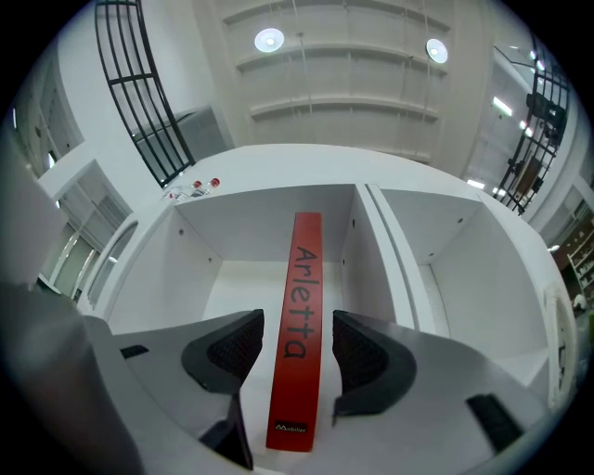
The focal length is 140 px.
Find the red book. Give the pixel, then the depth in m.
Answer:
(302,270), 0.143 m

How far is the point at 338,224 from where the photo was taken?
0.278 metres

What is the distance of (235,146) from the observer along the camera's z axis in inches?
108.10

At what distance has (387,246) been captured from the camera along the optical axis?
0.130m

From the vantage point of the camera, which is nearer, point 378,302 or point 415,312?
point 415,312

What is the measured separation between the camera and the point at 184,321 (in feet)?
0.891

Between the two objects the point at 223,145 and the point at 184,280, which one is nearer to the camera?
the point at 184,280

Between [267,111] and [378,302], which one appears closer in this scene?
[378,302]

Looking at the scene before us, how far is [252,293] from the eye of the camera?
0.373 m

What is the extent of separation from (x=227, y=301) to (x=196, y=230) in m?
0.217

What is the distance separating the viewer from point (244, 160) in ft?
4.040

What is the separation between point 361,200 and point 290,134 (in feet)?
14.609

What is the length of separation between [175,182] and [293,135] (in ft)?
11.311

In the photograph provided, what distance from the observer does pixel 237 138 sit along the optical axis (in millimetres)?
2758

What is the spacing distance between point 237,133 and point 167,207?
3674mm

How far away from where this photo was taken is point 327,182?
8.60 inches

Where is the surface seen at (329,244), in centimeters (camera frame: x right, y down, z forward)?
(7.9, 0.9, 33.2)

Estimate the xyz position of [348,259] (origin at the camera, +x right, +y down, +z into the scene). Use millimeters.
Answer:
(108, 38, 279)
